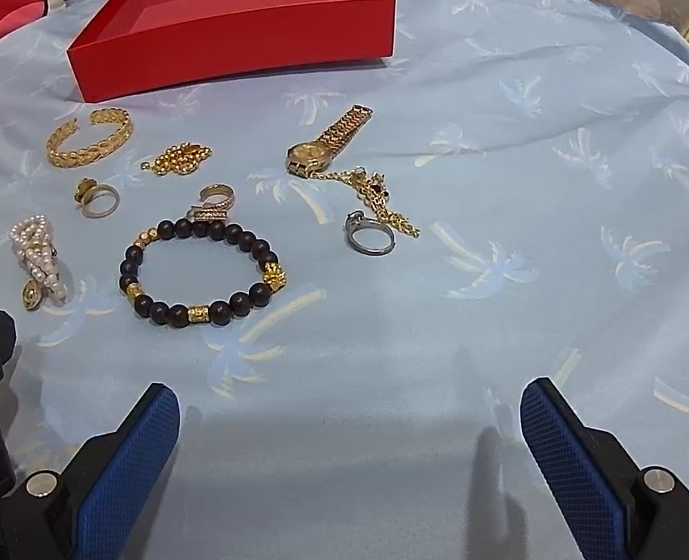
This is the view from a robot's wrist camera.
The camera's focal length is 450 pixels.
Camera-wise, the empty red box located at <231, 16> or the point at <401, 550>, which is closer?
The point at <401, 550>.

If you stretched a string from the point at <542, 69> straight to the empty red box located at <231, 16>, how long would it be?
0.245 meters.

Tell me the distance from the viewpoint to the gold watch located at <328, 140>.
0.243 meters.

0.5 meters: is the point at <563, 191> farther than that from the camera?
No.

